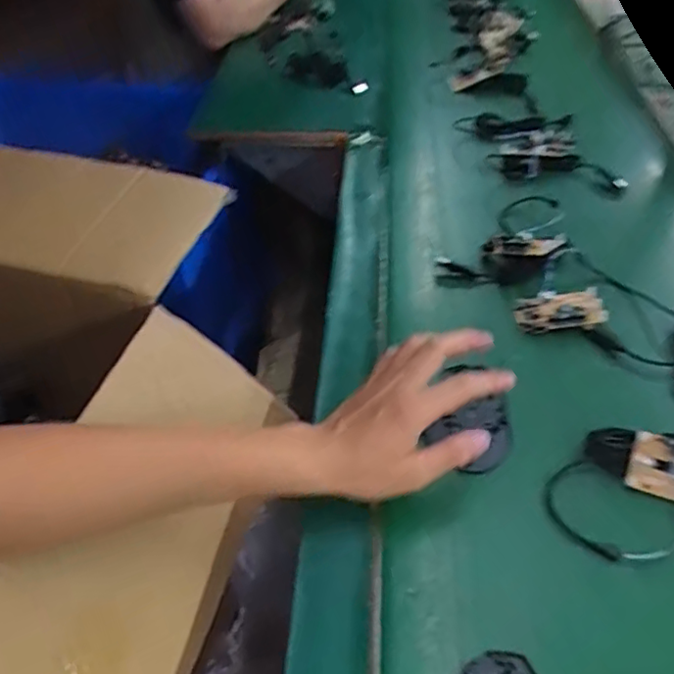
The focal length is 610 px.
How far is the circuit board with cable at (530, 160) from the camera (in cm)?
85.1
